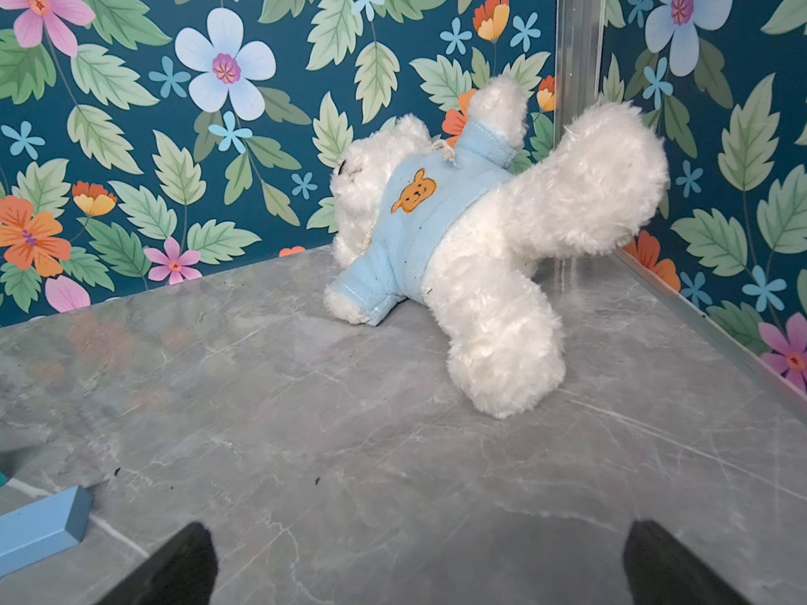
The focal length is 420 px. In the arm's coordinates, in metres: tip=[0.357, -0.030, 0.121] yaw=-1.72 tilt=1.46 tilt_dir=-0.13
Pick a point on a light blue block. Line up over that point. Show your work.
Light blue block: at (38, 530)
Going straight down, the gripper lands: below the image
Gap right in the image ~ -0.223 m
Gap up in the image ~ 0.082 m
Image right, in the arm's axes = (cos(yaw), sin(yaw)) = (cos(-1.72), sin(-1.72)) = (-0.149, -0.989)
Image up, in the arm's axes = (-sin(yaw), cos(yaw)) = (0.989, -0.149)
Move = gap right * image right + gap up * image up = -0.223 * (-0.149, -0.989) + 0.082 * (0.989, -0.149) = (0.114, 0.208) m
Target = tip + move = (0.357, -0.030) + (0.114, 0.208) = (0.471, 0.178) m
Distance to move = sqrt(0.114**2 + 0.208**2) = 0.237 m
Already lined up (within 0.02 m)? 0.237 >= 0.02, so no
